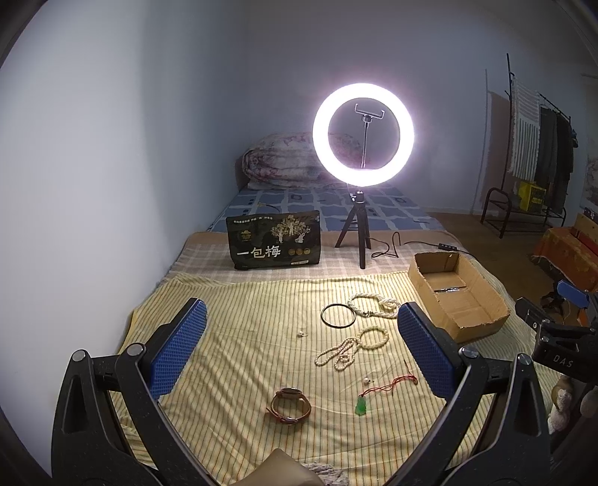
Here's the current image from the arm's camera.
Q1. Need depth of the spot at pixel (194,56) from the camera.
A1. About 58.0 centimeters

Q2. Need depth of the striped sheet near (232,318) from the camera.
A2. About 43.8 centimeters

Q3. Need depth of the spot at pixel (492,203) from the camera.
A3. About 184.9 centimeters

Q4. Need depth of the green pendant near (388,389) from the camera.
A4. About 29.1 centimeters

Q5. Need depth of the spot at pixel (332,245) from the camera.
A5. About 71.9 centimeters

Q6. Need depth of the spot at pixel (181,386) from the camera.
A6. About 28.6 centimeters

